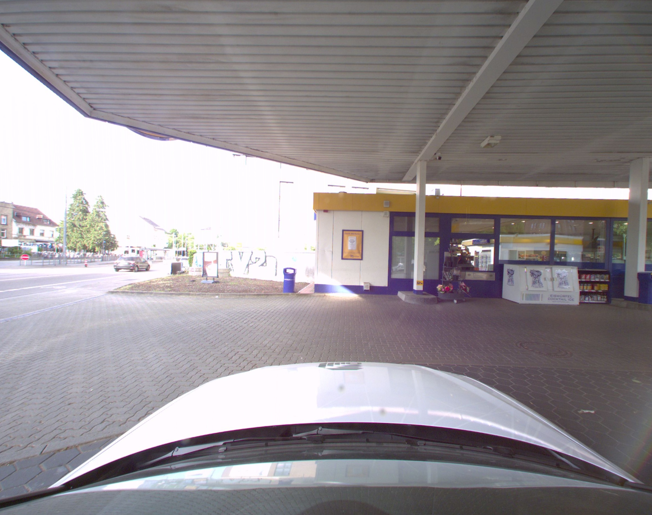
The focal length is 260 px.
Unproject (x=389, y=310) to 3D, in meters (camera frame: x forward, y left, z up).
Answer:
(6.94, -1.69, -1.40)

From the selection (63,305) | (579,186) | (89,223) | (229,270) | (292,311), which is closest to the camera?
(292,311)

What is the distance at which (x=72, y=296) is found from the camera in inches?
438

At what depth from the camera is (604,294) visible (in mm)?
8283

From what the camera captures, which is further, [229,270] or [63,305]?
[229,270]

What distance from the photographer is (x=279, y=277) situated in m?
15.7

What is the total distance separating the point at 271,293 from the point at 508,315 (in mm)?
7290

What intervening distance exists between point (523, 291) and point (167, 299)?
11873 millimetres

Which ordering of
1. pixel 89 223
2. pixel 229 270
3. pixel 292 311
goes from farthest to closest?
pixel 89 223
pixel 229 270
pixel 292 311

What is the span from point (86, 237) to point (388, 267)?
3159 inches

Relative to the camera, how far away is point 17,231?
6594 centimetres

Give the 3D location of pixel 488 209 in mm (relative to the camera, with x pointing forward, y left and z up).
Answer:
(8904, -5621, 1621)

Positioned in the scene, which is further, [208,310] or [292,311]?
[208,310]

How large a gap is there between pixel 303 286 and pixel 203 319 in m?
6.13

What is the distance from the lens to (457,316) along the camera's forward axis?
641 cm

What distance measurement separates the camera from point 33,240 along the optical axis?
69.3m

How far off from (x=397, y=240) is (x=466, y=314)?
11.8 feet

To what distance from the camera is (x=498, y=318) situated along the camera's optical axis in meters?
6.27

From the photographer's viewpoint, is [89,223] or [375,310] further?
[89,223]

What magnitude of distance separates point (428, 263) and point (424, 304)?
2049 mm

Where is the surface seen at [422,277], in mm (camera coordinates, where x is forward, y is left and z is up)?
(8351, -3127, -642)

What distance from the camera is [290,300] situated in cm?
862

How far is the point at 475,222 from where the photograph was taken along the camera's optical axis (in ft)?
32.5
